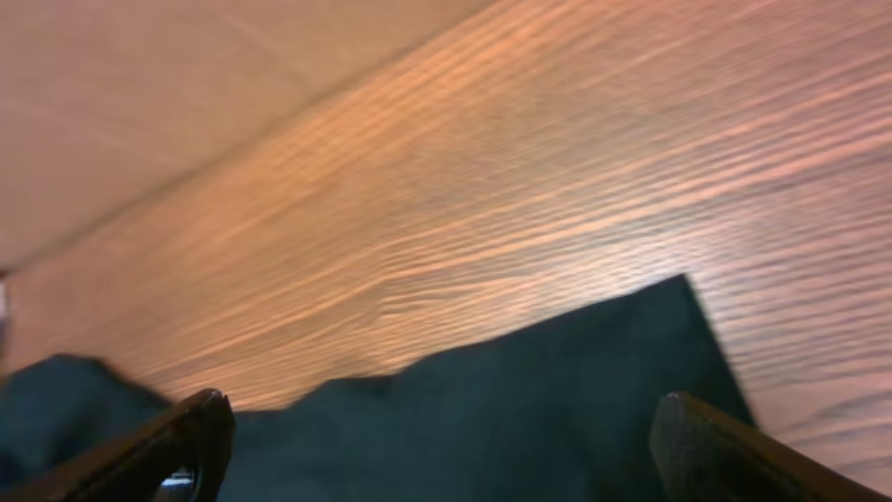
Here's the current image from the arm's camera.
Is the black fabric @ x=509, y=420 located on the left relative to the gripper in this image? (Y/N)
N
